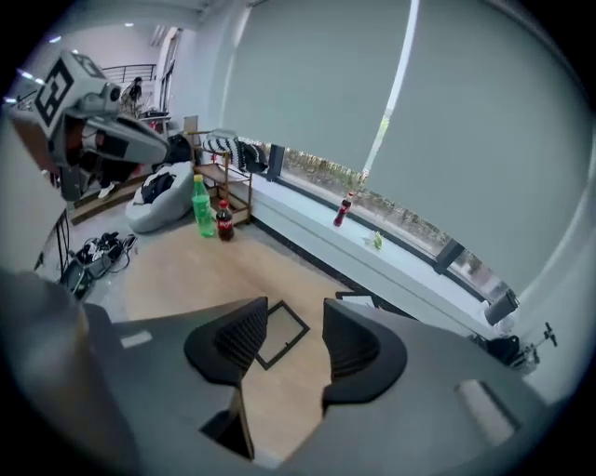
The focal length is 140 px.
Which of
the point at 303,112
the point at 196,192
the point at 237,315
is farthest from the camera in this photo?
the point at 303,112

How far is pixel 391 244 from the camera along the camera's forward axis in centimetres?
93.2

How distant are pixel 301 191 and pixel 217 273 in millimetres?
1032

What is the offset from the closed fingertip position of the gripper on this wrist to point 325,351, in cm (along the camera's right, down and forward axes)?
(8.2, 25.9, 19.4)

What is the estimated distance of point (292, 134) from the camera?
0.98 m

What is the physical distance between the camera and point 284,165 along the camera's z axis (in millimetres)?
1351

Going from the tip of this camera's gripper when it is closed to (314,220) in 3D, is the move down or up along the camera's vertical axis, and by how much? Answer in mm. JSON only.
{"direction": "up", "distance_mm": 140}

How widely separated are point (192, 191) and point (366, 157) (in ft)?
5.05

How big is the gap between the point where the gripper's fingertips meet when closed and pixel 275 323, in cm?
30.3

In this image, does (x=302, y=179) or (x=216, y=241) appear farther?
(x=302, y=179)

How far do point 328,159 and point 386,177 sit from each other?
417 mm

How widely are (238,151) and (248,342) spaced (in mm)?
1090

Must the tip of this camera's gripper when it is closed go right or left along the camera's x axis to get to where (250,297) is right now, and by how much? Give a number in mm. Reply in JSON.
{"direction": "left", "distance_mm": 132}

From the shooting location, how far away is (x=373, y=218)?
106.3cm

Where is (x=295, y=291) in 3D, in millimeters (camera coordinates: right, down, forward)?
(-5, 189, 436)

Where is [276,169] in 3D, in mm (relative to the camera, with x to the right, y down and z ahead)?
(-206, -630, 1308)

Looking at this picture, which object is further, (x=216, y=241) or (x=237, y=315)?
(x=216, y=241)

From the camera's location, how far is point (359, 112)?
26.31 inches

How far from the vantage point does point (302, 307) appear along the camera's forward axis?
0.40 metres

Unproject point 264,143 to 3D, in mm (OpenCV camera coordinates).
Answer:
(-329, -922, 1278)

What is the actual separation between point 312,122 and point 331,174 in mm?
442

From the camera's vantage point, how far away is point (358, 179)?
1018mm

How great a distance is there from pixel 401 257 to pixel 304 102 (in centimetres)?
132.4

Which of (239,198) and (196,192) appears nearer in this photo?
(196,192)

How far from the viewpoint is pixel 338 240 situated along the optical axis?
2.974ft

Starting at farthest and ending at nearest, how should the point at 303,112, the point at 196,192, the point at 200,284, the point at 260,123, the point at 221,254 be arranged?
the point at 260,123, the point at 303,112, the point at 221,254, the point at 196,192, the point at 200,284

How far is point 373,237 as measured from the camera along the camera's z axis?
92.2 cm
